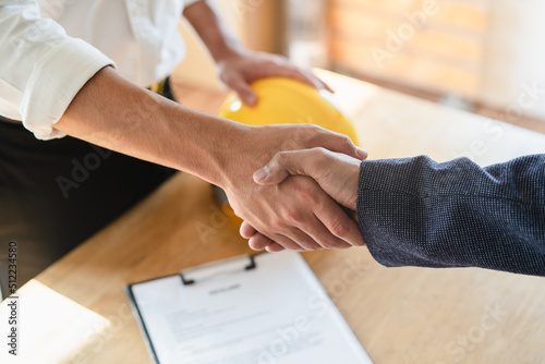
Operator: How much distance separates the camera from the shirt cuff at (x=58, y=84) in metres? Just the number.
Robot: 1.17
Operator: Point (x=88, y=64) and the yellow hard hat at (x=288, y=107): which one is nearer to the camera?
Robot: point (x=88, y=64)
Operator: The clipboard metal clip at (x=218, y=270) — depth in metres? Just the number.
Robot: 1.32
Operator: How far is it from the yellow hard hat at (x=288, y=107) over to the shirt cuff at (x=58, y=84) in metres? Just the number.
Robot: 0.36
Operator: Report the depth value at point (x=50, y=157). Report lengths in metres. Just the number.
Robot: 1.39
